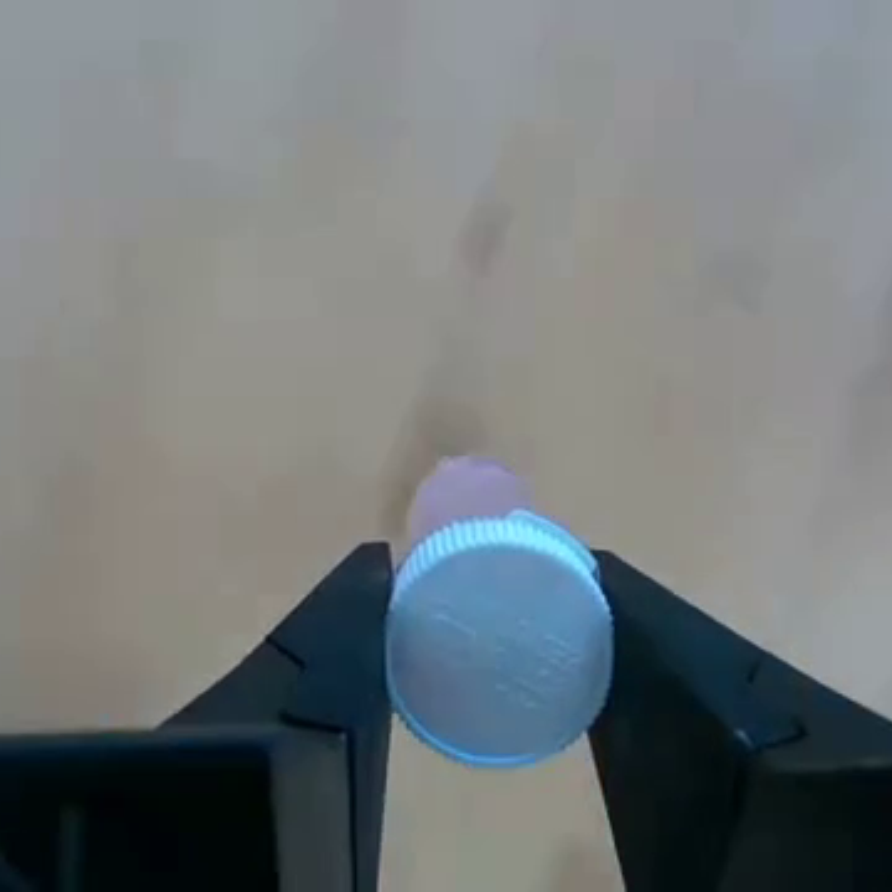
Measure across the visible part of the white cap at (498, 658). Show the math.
Actual size: about 2.6 cm
Opposite edges: (498, 519), (498, 764)
Apparent size = 764 - 519 = 245 px
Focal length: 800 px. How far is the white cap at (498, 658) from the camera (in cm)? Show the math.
Distance = focal length * actual size / apparent size = 800 * 2.6 / 245 = 8.5 cm
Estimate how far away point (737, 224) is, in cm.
26.5
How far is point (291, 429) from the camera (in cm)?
25.0
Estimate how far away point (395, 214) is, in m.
0.251
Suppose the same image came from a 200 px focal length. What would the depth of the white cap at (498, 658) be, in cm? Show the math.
Distance = focal length * actual size / apparent size = 200 * 2.6 / 245 = 2.1 cm
